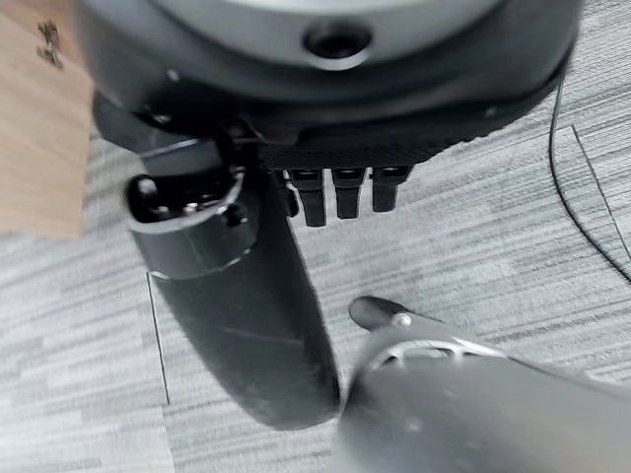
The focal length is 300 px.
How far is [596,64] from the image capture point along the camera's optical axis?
0.51 m

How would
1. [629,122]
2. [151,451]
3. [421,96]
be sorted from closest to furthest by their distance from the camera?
[421,96], [629,122], [151,451]

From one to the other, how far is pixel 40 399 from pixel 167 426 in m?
0.37

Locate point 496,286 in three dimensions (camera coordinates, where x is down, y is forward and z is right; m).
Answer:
(0.068, 0.524, 0.318)

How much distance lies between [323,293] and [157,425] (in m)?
0.46

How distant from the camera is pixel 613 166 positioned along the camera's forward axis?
0.49 meters

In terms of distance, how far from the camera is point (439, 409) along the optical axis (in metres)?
0.11

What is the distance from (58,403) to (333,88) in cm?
98.9

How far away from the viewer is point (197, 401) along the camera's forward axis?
62.0 centimetres

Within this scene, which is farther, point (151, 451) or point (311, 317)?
point (151, 451)

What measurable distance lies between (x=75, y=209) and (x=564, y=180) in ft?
3.25

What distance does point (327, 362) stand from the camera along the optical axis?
0.10 metres

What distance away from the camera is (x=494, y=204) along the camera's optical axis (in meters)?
0.53

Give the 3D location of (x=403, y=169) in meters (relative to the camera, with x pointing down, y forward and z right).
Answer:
(-0.028, 0.109, 0.033)

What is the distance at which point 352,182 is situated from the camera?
120 mm

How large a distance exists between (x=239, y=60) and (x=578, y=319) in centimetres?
65.0

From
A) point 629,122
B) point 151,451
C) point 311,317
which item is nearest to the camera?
point 311,317

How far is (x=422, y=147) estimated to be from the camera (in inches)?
2.62

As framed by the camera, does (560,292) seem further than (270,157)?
Yes

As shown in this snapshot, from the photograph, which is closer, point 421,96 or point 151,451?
point 421,96

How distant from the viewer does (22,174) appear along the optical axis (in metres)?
0.58

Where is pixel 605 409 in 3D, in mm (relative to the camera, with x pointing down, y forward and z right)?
(57, 103, 102)
